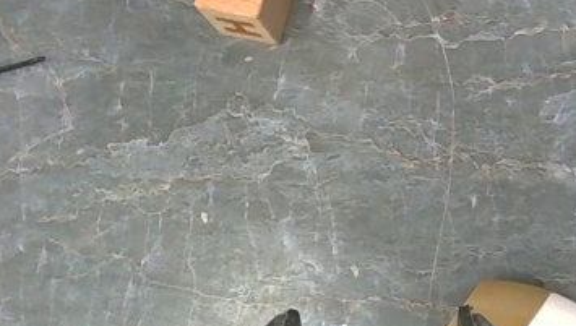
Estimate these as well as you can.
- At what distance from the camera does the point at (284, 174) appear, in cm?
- 31.3 cm
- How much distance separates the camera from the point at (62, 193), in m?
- 0.345 m
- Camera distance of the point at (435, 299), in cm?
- 28.0 cm
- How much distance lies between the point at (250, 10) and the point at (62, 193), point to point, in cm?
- 12.6 cm
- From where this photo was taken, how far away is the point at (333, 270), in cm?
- 29.6 cm
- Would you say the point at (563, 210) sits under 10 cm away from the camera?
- no
